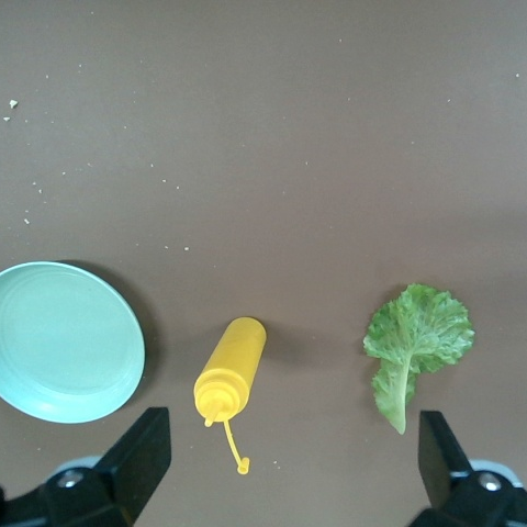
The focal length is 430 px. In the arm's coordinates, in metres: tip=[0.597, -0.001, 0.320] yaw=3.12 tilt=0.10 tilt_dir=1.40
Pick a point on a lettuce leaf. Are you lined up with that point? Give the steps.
Lettuce leaf: at (419, 334)
Going straight down, the gripper lands at: (318, 258)
Offset right in the picture ≈ 0.114 m
Offset up in the picture ≈ -0.087 m
Picture right, in the arm's axes = (cos(yaw), sin(yaw)) = (cos(3.12), sin(3.12)) = (-1.000, 0.022)
Picture up, in the arm's axes = (-sin(yaw), cos(yaw)) = (-0.022, -1.000)
Move = offset right · picture right + offset up · picture up = 0.114 · (-1.000, 0.022) + (-0.087) · (-0.022, -1.000) = (-0.112, 0.090) m
New position = tip + move = (0.597, -0.001) + (-0.112, 0.090) = (0.485, 0.089) m
Length of the move = √((-0.112)² + 0.090²) = 0.144 m
Lined up (within 0.02 m)? 0.144 ≥ 0.02, so no
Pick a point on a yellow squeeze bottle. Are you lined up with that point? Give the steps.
Yellow squeeze bottle: at (225, 381)
Going straight down, the gripper lands at: (318, 258)
Offset right in the picture ≈ -0.075 m
Offset up in the picture ≈ -0.076 m
Picture right, in the arm's axes = (cos(yaw), sin(yaw)) = (cos(3.12), sin(3.12)) = (-1.000, 0.022)
Picture up, in the arm's axes = (-sin(yaw), cos(yaw)) = (-0.022, -1.000)
Move = offset right · picture right + offset up · picture up = -0.075 · (-1.000, 0.022) + (-0.076) · (-0.022, -1.000) = (0.077, 0.074) m
New position = tip + move = (0.597, -0.001) + (0.077, 0.074) = (0.674, 0.073) m
Length of the move = √(0.077² + 0.074²) = 0.107 m
Lined up (within 0.02 m)? 0.107 ≥ 0.02, so no
